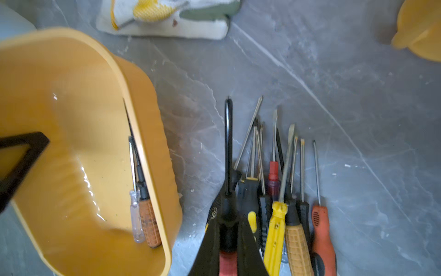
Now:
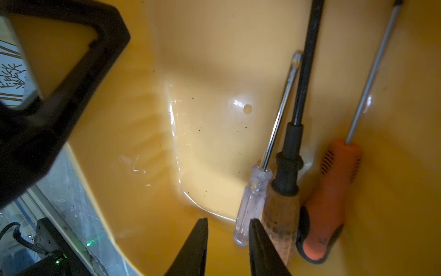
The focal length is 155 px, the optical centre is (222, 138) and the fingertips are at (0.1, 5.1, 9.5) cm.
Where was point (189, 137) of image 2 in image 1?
[97, 183]
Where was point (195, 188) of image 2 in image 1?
[109, 215]
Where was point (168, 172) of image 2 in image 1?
[87, 208]
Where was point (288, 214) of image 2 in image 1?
[147, 210]
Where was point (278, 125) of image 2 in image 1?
[133, 167]
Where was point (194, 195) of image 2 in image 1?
[109, 221]
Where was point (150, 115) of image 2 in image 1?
[69, 174]
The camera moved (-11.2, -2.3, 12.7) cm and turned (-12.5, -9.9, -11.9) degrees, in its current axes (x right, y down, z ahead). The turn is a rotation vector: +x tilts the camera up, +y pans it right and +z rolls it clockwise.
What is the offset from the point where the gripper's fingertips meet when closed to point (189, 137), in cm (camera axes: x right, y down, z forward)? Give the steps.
Same point in image 1: (97, 183)
Lens distortion: small
With the camera's turn undone = (97, 183) rotated by (12.5, 9.9, 11.9) degrees = (136, 125)
Disparity in x = 136 - 189 = -53 px
Pixels from centre = 136 - 222 = -86 px
Depth = (focal length · move right - pixels from centre · move ahead) / disparity = (155 · (-11.2) - (-86) · 12.7) / (-53) = (-1736 - (-1092.2)) / (-53) = -643.8 / (-53) = 12.1 cm
Right of the camera = (x - centre x) · depth / focal length = (189 - 222) · 12.1 / 155 = -2.6 cm
Down from the camera = (y - centre y) · depth / focal length = (137 - 138) · 12.1 / 155 = -0.1 cm
From the fingertips = (right, down, depth) - fingertips = (-2.6, -0.1, 12.1) - (0.1, 5.1, 9.5) = (-2.7, -5.2, 2.6) cm
Would the fingertips close on that exact spot? no
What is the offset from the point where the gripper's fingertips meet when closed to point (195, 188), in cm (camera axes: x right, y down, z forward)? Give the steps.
Same point in image 1: (109, 215)
Lens distortion: small
With the camera's turn undone = (109, 215) rotated by (12.5, 9.9, 11.9) degrees = (143, 153)
Disparity in x = 143 - 195 = -52 px
Pixels from centre = 143 - 222 = -79 px
Depth = (focal length · move right - pixels from centre · move ahead) / disparity = (155 · (-11.2) - (-79) · 12.7) / (-52) = (-1736 - (-1003.3)) / (-52) = -732.7 / (-52) = 14.1 cm
Right of the camera ≈ -2.5 cm
Down from the camera ≈ 4.2 cm
From the fingertips = (right, down, depth) - fingertips = (-2.5, 4.2, 14.1) - (0.1, 5.1, 9.5) = (-2.6, -0.9, 4.6) cm
Would the fingertips close on that exact spot? no
